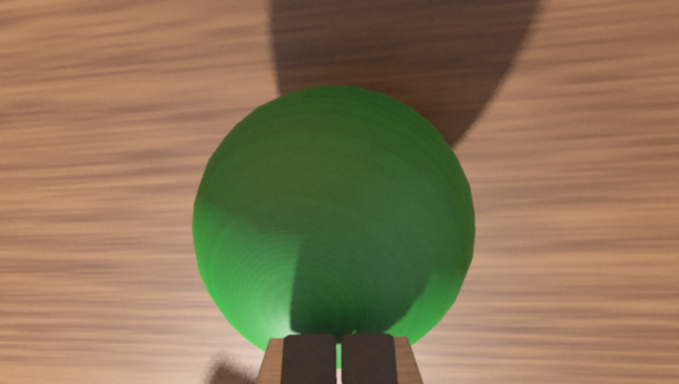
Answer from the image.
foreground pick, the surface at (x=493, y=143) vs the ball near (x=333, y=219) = The ball near (x=333, y=219).
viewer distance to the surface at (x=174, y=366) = 226 mm.
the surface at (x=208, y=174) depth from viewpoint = 126 mm.
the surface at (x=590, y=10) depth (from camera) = 140 mm.
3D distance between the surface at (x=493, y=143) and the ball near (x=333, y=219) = 69 mm.
